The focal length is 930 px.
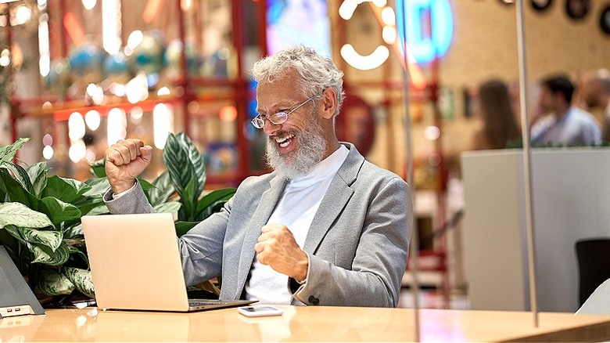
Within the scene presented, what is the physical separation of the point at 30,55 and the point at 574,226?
4.88m

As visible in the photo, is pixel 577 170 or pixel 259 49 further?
pixel 259 49

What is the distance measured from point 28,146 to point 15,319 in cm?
666

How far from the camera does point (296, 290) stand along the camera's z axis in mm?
2467

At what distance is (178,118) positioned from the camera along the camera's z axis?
270 inches

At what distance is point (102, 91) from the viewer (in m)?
7.08

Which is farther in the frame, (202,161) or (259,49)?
(259,49)

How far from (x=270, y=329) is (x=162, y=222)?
1.58ft

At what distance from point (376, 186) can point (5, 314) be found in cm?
111

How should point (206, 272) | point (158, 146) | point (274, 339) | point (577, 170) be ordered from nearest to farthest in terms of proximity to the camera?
point (274, 339) → point (206, 272) → point (577, 170) → point (158, 146)

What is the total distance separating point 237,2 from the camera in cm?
663

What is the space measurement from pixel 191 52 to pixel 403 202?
4.08 metres

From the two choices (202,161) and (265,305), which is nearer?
(265,305)

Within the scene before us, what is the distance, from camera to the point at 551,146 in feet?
19.4

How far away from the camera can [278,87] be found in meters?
2.96

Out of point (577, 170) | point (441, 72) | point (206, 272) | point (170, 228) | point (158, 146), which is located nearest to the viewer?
point (170, 228)

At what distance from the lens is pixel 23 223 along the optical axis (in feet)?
8.84

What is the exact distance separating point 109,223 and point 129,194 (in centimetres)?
43

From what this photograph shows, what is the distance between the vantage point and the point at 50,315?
2.53m

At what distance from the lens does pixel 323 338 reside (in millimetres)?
1804

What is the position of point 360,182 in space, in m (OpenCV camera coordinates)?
(0.17, 0.03, 2.80)

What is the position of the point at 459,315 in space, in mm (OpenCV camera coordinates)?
(341, 318, 2043)

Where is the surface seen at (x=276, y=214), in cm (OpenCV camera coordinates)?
(-9, 14, 300)
